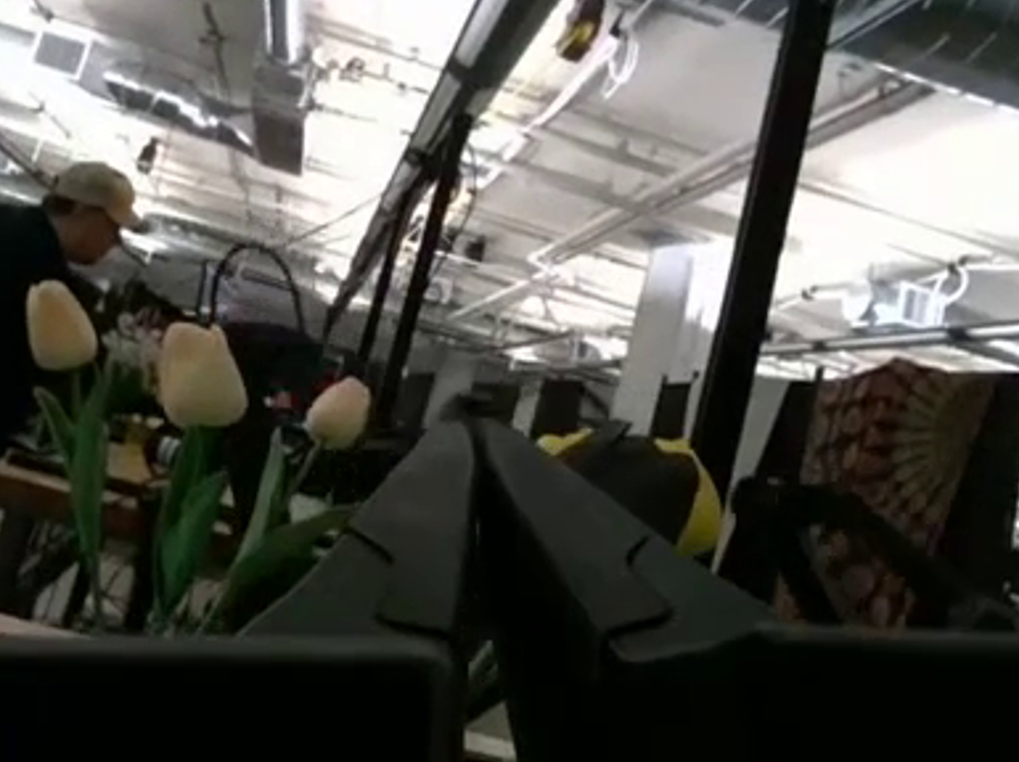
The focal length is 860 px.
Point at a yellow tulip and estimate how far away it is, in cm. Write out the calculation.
Position in the image: (199, 382)
Opposite edges: (202, 329), (202, 427)
Apparent span = 427 − 329 = 98 px
Real span ≈ 4.2 cm
Distance = focal length × real span / apparent span = 860 × 4.2 / 98 = 36.9 cm
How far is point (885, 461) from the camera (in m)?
2.836
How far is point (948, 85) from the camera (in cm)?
284.3
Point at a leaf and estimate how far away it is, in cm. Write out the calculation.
Position in the image: (189, 538)
Opposite edges: (156, 616), (213, 473)
Apparent span = √((213 − 156)² + (616 − 473)²) = 154 px
Real span ≈ 7.3 cm
Distance = focal length × real span / apparent span = 860 × 7.3 / 154 = 40.8 cm
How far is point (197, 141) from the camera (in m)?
5.786
